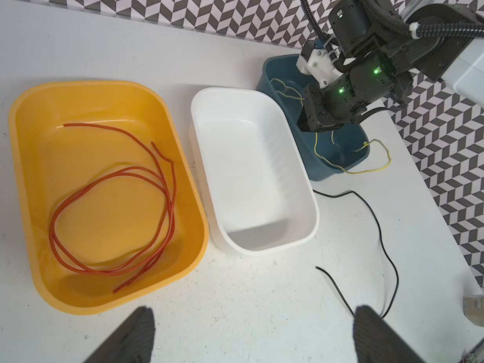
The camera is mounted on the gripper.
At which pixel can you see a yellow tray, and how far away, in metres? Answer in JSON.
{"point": [18, 115], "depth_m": 0.29}
